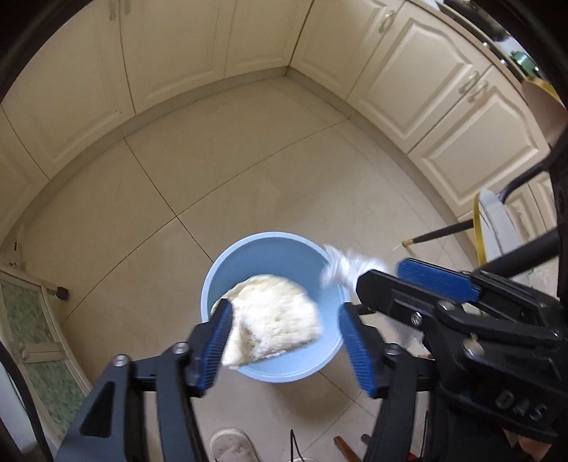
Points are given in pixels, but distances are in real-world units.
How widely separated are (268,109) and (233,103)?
188 mm

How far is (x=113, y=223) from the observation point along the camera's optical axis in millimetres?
665

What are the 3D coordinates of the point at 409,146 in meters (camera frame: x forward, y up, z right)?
(1.063, 0.558, 0.708)

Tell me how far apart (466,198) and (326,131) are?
873 millimetres

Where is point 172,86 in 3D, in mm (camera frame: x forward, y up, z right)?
(730, 692, -488)

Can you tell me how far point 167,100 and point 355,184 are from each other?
96.7 cm

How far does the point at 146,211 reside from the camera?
71.8 cm

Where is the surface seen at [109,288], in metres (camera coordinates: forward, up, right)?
(0.586, -0.144, -0.577)

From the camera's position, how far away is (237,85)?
1.040 m

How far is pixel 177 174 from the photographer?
80.0 cm

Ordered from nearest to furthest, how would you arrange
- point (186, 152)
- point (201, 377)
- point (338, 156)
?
1. point (201, 377)
2. point (186, 152)
3. point (338, 156)

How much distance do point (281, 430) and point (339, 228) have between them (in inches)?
31.05

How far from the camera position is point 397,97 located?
913 millimetres

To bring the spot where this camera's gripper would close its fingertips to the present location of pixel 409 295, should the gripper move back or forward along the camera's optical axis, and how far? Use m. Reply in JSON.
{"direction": "back", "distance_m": 0.035}

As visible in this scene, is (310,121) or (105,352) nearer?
(105,352)

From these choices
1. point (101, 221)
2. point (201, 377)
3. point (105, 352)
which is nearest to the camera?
point (201, 377)

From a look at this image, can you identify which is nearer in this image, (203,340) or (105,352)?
(203,340)

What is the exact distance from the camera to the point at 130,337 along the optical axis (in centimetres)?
55.8

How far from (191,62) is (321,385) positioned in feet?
4.440

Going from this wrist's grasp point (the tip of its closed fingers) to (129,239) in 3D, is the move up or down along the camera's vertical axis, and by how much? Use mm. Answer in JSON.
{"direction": "up", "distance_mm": 56}

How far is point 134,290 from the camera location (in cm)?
61.6

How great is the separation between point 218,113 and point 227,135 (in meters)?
0.171

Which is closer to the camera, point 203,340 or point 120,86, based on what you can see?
point 203,340

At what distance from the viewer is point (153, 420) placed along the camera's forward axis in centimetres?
46.5

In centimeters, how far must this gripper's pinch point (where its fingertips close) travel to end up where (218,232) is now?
68.3

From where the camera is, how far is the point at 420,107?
0.854 meters

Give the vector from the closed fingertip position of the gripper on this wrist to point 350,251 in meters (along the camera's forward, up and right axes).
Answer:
(0.746, 0.011, 0.260)
